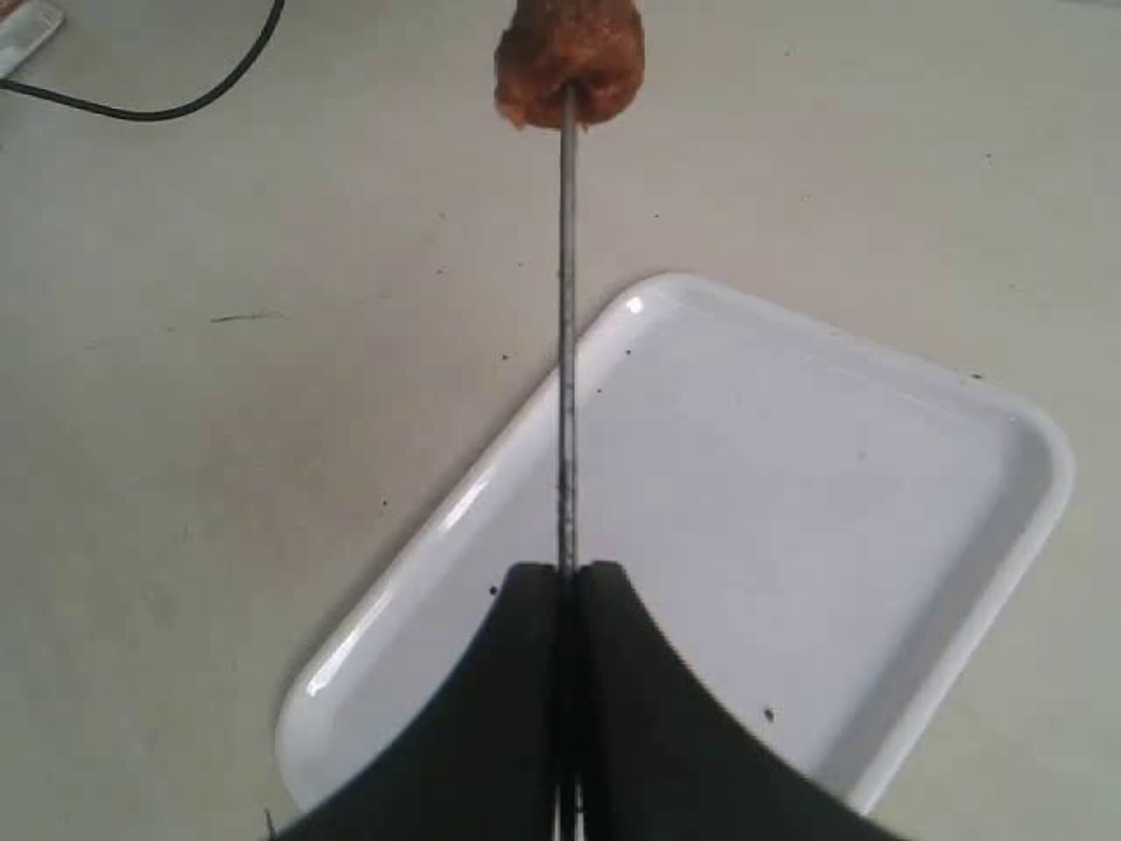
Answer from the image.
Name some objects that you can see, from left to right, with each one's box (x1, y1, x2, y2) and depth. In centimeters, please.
1. black cable: [0, 0, 286, 123]; 70.7 cm
2. white plastic tray: [277, 275, 1074, 811]; 29.7 cm

